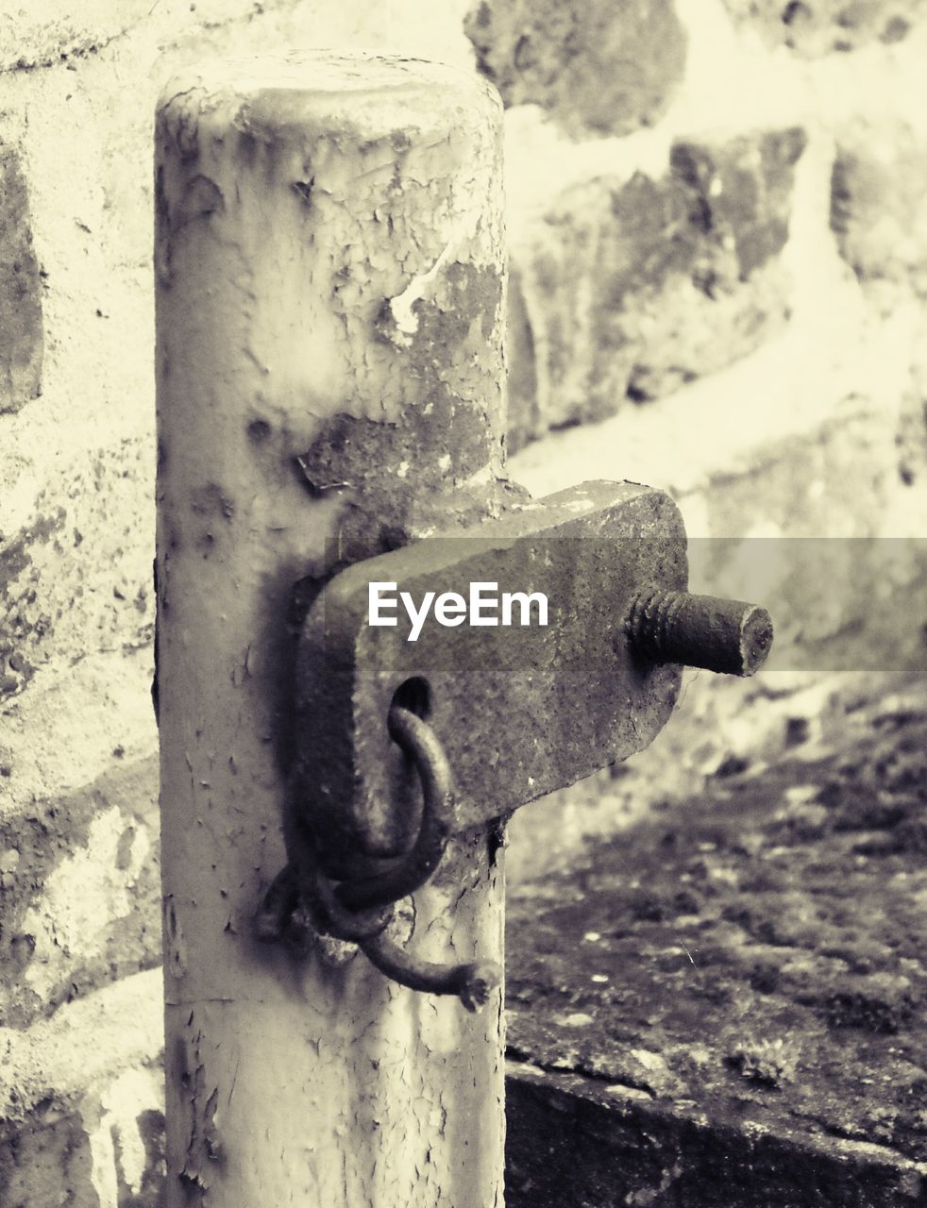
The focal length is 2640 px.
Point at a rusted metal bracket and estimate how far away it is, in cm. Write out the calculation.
Location: (483, 699)
Edges: (262, 924), (680, 514)
Span in pixels = √((680 − 262)² + (924 − 514)²) = 586 px
Physical span ≈ 9.2 cm
Distance = focal length × physical span / span in pixels = 2640 × 9.2 / 586 = 41.4 cm
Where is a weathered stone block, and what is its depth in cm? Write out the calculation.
Location: (650, 279)
Edges: (510, 408), (802, 146)
Span in pixels = √((802 − 510)² + (408 − 146)²) = 392 px
Physical span ≈ 11.2 cm
Distance = focal length × physical span / span in pixels = 2640 × 11.2 / 392 = 75.4 cm
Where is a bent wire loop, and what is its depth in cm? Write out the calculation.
Location: (386, 887)
Edges: (371, 962), (408, 711)
Span in pixels = √((408 − 371)² + (962 − 711)²) = 254 px
Physical span ≈ 3.9 cm
Distance = focal length × physical span / span in pixels = 2640 × 3.9 / 254 = 40.5 cm
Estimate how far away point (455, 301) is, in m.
0.41
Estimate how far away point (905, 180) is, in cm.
83.4
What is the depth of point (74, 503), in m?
0.58
